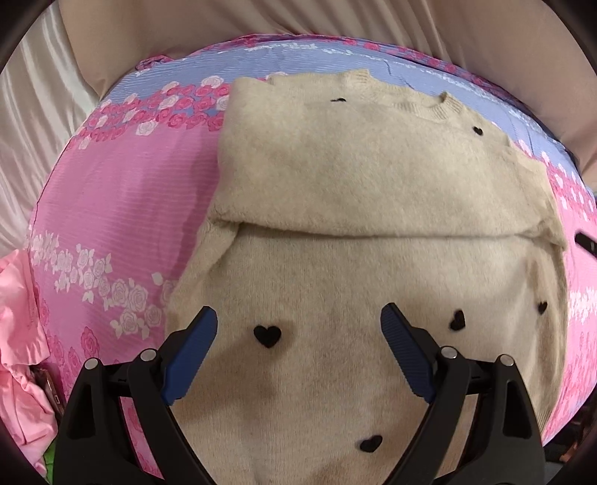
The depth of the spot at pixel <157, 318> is 0.165 metres.
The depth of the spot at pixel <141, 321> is 0.164 metres.
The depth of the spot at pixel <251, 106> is 0.194 metres.
